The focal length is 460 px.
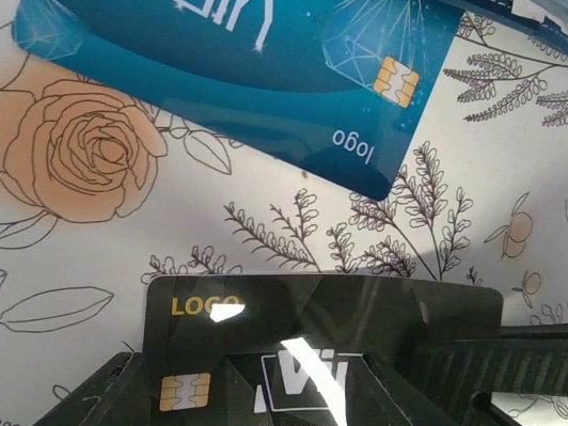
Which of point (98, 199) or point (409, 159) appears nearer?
point (98, 199)

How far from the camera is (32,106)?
76 mm

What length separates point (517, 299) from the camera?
145mm

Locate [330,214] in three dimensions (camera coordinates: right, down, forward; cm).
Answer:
(1.0, 0.0, 10.8)

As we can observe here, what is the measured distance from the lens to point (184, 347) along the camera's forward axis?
0.099m

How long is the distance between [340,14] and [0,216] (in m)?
0.078

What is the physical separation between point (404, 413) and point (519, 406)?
0.366 ft

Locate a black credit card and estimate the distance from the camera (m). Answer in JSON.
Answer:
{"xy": [320, 318], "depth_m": 0.112}

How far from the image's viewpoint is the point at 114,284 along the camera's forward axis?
0.293 ft

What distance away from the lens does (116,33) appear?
0.079m

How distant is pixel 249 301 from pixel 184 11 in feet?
0.201

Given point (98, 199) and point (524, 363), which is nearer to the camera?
point (98, 199)

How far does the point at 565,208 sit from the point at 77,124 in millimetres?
138

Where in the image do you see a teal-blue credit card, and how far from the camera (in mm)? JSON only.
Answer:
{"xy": [214, 51], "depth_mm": 88}

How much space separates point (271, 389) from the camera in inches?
4.32

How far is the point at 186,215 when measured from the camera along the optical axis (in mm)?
93

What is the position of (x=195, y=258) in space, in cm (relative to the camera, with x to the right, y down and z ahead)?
(-1.9, 1.0, 9.6)

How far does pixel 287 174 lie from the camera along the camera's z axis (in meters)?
0.101

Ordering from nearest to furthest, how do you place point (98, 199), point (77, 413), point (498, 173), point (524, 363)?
point (77, 413), point (98, 199), point (524, 363), point (498, 173)
